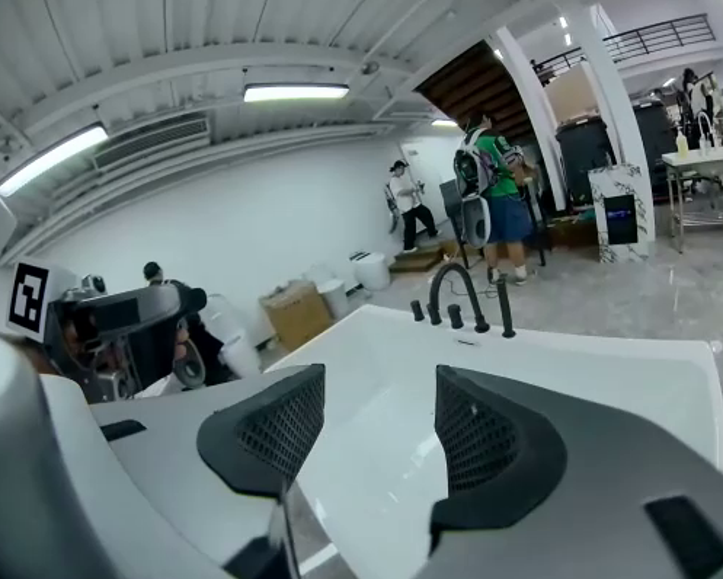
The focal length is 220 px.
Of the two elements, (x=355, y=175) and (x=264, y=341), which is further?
(x=355, y=175)

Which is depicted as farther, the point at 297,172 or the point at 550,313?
the point at 297,172

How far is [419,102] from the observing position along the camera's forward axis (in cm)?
325.3

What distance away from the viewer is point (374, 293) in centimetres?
333.0

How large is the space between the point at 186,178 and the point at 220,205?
1.933 ft

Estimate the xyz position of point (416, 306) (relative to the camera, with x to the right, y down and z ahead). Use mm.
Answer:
(241, 76, 951)

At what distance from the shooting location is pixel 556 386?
421mm

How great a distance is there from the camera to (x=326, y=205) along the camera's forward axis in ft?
11.206

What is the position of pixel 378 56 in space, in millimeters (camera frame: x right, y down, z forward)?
(180, -2770, 1775)

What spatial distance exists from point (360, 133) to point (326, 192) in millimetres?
1342

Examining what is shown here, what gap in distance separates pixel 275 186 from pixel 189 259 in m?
1.583

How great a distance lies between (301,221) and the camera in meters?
3.214

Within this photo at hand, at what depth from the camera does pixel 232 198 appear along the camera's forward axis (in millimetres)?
2662

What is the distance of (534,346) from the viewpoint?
55.8cm

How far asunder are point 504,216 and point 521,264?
0.513m

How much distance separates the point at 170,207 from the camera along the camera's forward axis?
2.252m

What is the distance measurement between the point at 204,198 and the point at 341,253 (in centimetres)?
219.9

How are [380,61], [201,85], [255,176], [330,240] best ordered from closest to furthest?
1. [201,85]
2. [380,61]
3. [255,176]
4. [330,240]

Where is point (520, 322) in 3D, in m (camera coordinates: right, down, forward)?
(1.188, 0.278, 1.452)

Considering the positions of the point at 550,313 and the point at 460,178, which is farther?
the point at 460,178

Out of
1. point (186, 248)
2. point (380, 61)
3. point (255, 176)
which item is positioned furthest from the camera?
point (255, 176)

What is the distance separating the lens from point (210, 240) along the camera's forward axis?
2.567m

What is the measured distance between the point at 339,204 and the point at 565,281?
3281mm
